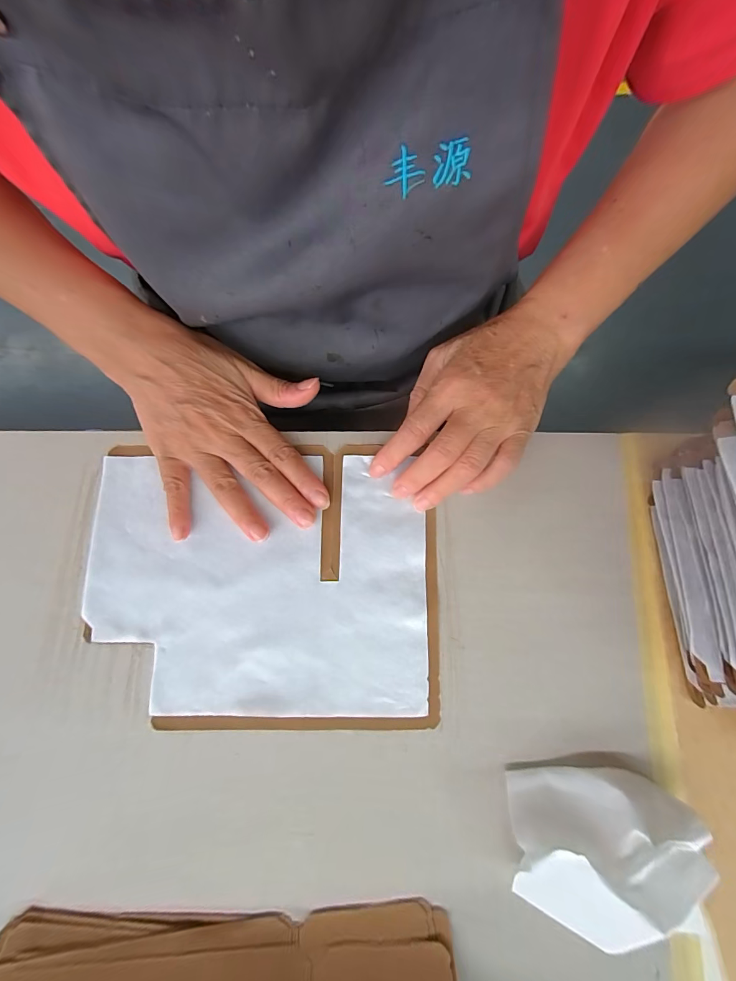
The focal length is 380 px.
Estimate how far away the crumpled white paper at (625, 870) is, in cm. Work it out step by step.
Endpoints: (513, 878), (718, 877)
Real size: about 11.6 cm
Apparent size = sqrt((718 - 513)^2 + (878 - 877)^2) = 205 px
Depth = focal length * real size / apparent size = 380 * 11.6 / 205 = 21.5 cm
